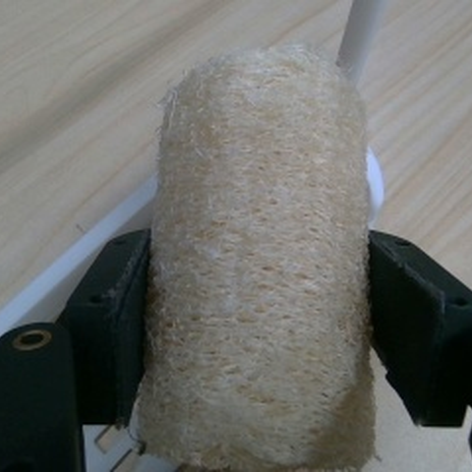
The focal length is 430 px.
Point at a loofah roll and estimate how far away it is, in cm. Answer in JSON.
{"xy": [256, 404], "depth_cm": 6.9}
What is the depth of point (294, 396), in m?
0.07
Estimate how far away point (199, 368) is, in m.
0.07
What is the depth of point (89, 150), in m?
0.16
